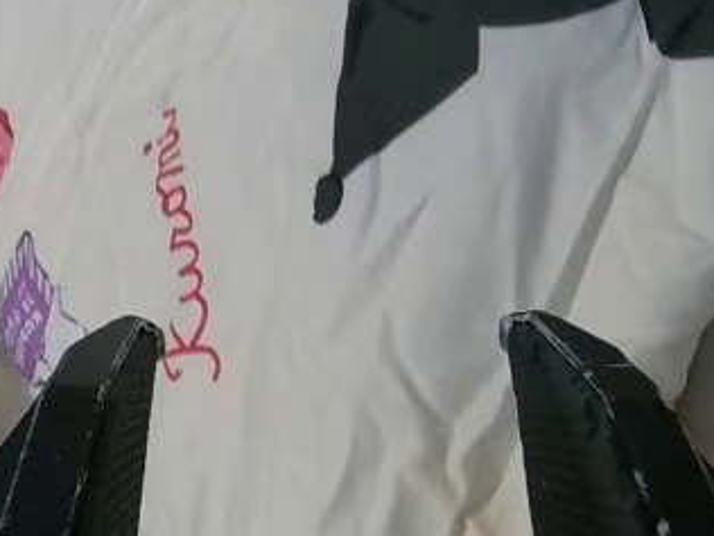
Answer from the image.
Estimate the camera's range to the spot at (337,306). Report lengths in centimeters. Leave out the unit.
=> 31.7
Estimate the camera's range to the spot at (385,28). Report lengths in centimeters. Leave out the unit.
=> 31.6
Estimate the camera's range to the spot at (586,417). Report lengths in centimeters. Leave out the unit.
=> 9.3
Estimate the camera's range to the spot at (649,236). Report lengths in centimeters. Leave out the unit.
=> 26.3
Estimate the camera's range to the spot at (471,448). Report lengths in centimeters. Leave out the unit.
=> 28.5
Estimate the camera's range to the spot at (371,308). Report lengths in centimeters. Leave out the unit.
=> 30.6
